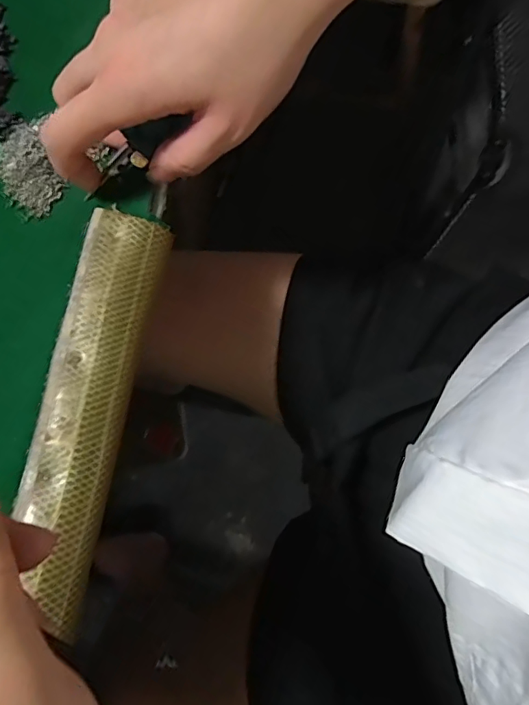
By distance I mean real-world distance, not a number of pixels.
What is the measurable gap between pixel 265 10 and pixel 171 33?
0.04 m

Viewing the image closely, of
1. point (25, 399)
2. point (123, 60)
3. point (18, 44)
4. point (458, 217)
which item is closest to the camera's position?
point (123, 60)

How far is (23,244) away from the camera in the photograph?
0.25 m

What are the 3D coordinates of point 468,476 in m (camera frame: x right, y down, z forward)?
(0.084, 0.050, 0.233)

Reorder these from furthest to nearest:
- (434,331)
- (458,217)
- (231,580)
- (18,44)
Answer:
(231,580), (458,217), (434,331), (18,44)

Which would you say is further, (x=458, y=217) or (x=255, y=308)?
(x=458, y=217)

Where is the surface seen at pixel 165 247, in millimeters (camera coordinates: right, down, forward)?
(-51, -55, 261)

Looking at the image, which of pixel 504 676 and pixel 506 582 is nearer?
pixel 506 582

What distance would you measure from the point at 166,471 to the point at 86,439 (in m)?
0.78

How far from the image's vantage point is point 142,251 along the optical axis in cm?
25.5

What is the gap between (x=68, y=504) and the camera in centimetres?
22.8

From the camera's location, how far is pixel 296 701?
413 mm

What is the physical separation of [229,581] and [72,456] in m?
0.80

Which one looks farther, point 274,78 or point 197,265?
point 197,265

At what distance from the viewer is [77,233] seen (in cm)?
25.7

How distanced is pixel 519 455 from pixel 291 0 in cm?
19.1

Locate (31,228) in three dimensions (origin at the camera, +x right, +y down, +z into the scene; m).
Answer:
(-0.120, -0.064, 0.254)

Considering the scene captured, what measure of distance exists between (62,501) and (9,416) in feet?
0.16

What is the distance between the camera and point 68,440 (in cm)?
23.2

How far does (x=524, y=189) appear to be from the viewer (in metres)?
0.79

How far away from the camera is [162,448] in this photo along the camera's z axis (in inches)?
35.48

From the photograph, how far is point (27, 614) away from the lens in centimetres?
12.3

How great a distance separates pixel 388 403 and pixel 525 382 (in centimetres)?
16.6
